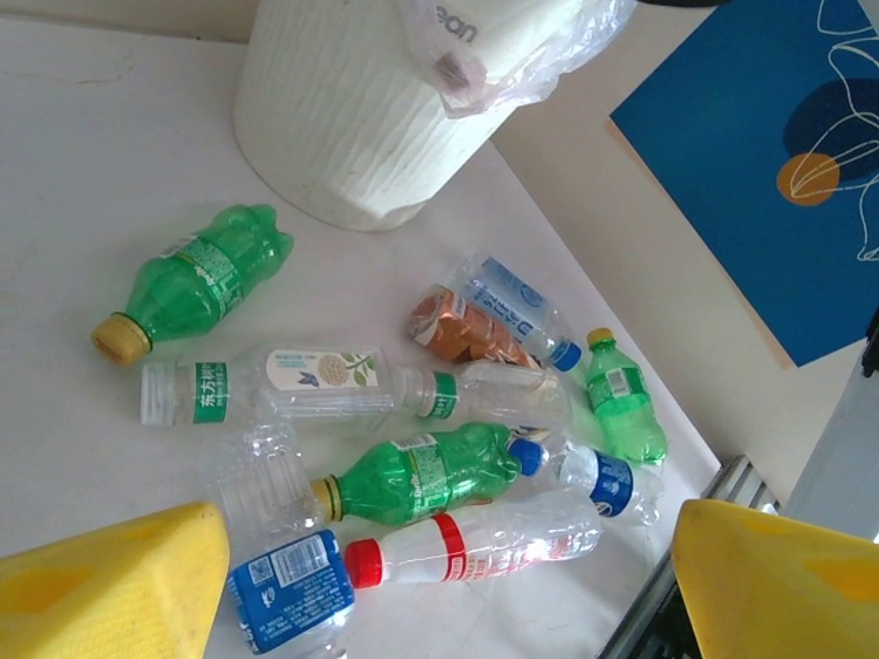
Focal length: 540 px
Please report the up or down distance, in the wrist camera image, between the gripper's pointing line and the blue label at pixel [294, 586]. No need to be exact. Answer in a sentence.
Answer:
In the gripper's frame, the blue label at pixel [294, 586] sits relative to its pointing line, up or down, at 179 mm down.
Looking at the image, how far left or right of the fingertips is the green bottle at pixel [187, 287]? No need to be exact. Answer in a sentence.
Answer:
The lateral offset of the green bottle at pixel [187, 287] from the gripper fingertips is 168 mm left.
How far does the blue label at pixel [294, 586] sit to either side of the jaws? No need to be exact. Answer in a sentence.
Answer:
With respect to the gripper tips, the lateral displacement of the blue label at pixel [294, 586] is 81 mm left.
distance from camera to the blue label at pixel [294, 586]? No need to be exact. Answer in a sentence.
Answer:
From where the picture was taken, the blue label at pixel [294, 586] is about 289 mm away.
Tell me the distance from the camera to the green bottle at pixel [187, 287]. No need to be exact. Answer in a sentence.
Answer:
The green bottle at pixel [187, 287] appears at a camera distance of 350 mm.
